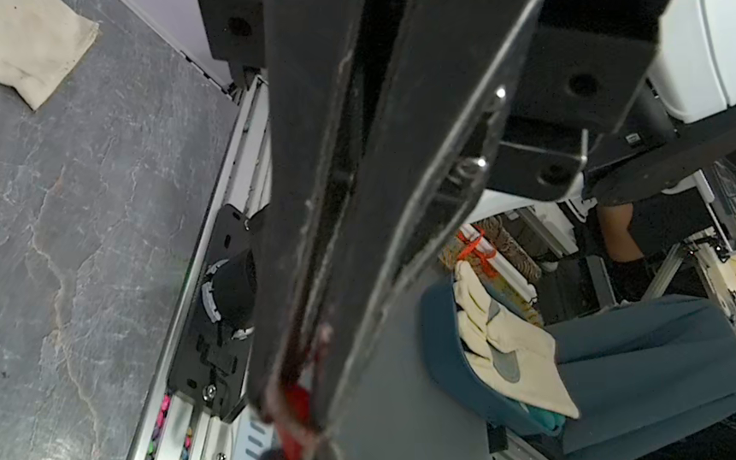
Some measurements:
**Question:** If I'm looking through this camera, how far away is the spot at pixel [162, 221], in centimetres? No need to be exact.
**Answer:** 53 centimetres.

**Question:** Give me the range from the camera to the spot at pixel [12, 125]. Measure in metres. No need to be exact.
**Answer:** 0.43 metres.

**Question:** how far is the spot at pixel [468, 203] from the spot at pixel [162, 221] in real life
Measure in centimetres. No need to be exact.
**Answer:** 47 centimetres.

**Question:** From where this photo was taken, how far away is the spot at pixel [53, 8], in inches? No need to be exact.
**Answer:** 20 inches.

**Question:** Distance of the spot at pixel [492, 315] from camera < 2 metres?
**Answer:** Yes.

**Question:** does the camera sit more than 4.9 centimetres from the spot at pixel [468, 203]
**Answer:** Yes.

